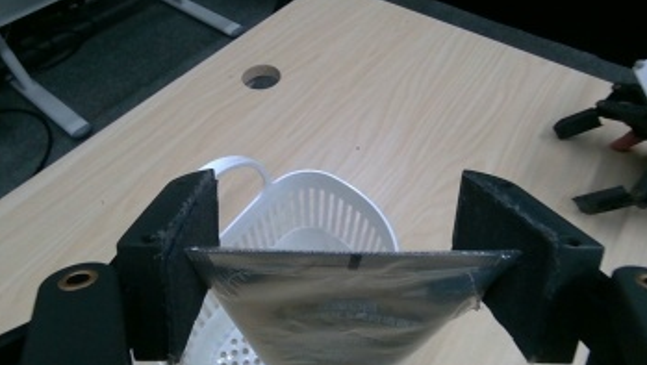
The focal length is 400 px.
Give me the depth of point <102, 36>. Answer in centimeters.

171.8 cm.

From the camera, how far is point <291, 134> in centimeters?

45.1 cm.

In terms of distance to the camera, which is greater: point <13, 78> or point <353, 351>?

Point <13, 78>.

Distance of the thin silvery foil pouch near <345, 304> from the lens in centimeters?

7.6 cm.

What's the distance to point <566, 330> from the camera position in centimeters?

7.3 cm.

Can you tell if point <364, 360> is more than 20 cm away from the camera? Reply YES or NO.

NO.

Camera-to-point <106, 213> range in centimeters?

38.5 cm.

